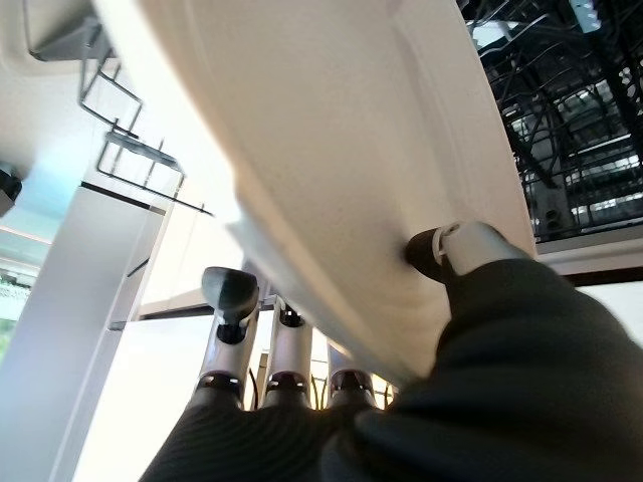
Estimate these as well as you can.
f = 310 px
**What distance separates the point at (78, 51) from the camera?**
about 36.1 centimetres

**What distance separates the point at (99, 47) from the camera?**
about 35.2 centimetres

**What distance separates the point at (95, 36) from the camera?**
about 35.2 centimetres

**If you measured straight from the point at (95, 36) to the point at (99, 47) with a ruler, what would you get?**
about 1.3 centimetres

